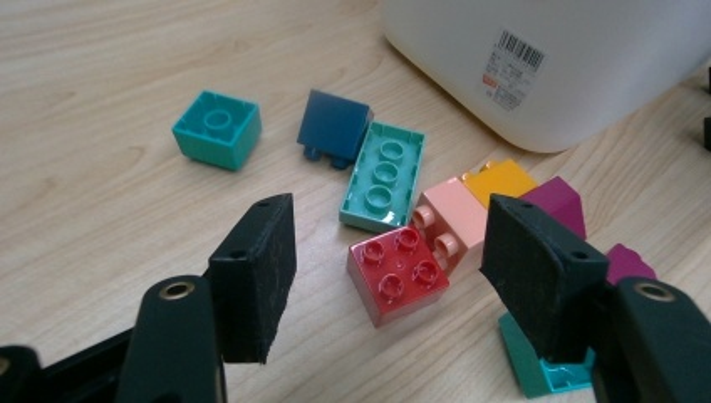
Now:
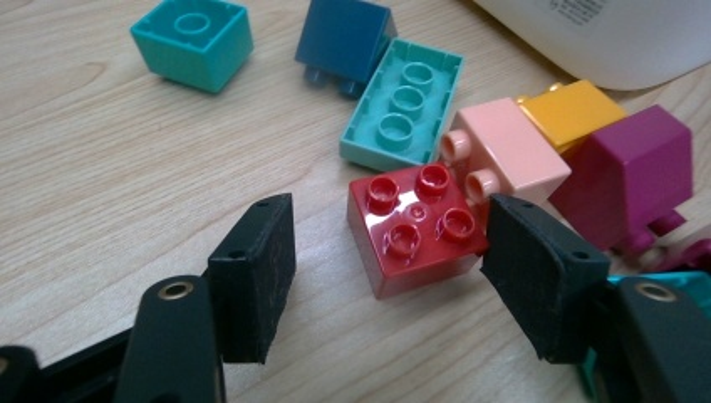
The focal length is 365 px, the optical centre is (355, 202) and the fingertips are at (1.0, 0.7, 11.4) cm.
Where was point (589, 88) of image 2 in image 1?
[512, 165]
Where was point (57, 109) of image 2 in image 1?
[112, 190]
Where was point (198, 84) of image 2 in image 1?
[222, 164]
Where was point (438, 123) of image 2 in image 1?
[410, 192]
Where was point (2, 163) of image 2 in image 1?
[77, 238]
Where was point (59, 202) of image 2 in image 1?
[127, 266]
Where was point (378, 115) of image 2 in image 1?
[365, 185]
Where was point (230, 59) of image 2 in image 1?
[247, 144]
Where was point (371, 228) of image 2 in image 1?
[366, 277]
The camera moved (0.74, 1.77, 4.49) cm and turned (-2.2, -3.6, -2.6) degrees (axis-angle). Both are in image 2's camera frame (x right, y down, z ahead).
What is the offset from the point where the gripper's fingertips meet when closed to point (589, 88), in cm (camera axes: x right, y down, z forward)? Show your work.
Same point in image 1: (512, 165)
Lens distortion: small
With the camera's turn undone = (512, 165) rotated by (2.2, 3.6, 2.6) degrees = (543, 157)
Shift in y = 157 - 88 = 69 px
Pixels from centre = 157 - 202 = -45 px
Depth = (focal length * move down - pixels from centre * move ahead) / shift = (365 * 1.77 - (-45) * 4.49) / 69 = (646.05 - (-202.05)) / 69 = 848.1 / 69 = 12.3 cm
Right of the camera = (x - centre x) * depth / focal length = (589 - 355) * 12.3 / 365 = 7.9 cm
Down from the camera = (y - centre y) * depth / focal length = (88 - 202) * 12.3 / 365 = -3.8 cm
From the fingertips = (right, down, depth) - fingertips = (7.9, -3.8, 12.3) - (1.0, 0.7, 11.4) = (6.9, -4.5, 0.9) cm
Between the fingers? no
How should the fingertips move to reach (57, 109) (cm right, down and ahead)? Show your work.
Same point in image 1: (112, 190)
Lens distortion: small
With the camera's turn undone = (112, 190) rotated by (2.2, 3.6, 2.6) degrees = (144, 167)
Shift in x = 144 - 57 = 87 px
Pixels from centre = 144 - 355 = -211 px
Depth = (focal length * move right - pixels from centre * move ahead) / shift = (365 * 0.74 - (-211) * 4.49) / 87 = (270.1 - (-947.39)) / 87 = 1217.49 / 87 = 14.0 cm
Right of the camera ≈ -11.6 cm
Down from the camera ≈ -3.6 cm
From the fingertips = (right, down, depth) - fingertips = (-11.6, -3.6, 14.0) - (1.0, 0.7, 11.4) = (-12.6, -4.3, 2.6) cm
Between the fingers? no
